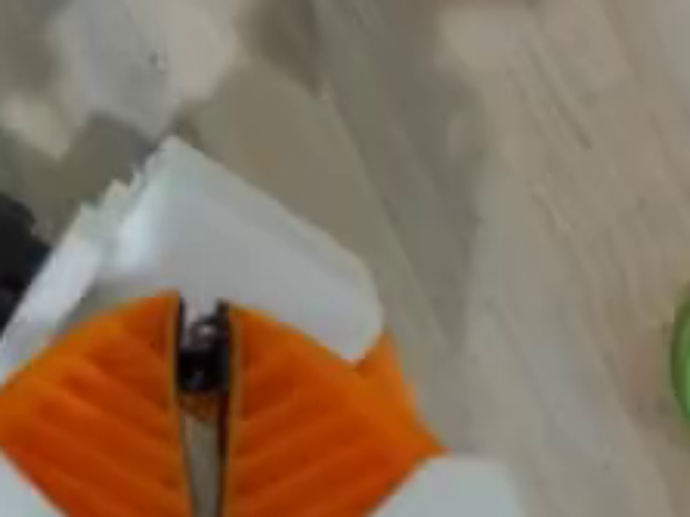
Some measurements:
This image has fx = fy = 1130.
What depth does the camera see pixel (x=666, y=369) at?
Close to 41.3 centimeters.
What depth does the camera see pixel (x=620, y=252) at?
Close to 40.0 centimeters.
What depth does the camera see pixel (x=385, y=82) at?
Close to 38.0 centimeters.
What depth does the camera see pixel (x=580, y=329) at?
Close to 40.7 centimeters.
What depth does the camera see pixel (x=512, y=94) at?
Close to 38.4 centimeters.
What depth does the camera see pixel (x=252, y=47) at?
Close to 37.4 centimeters.
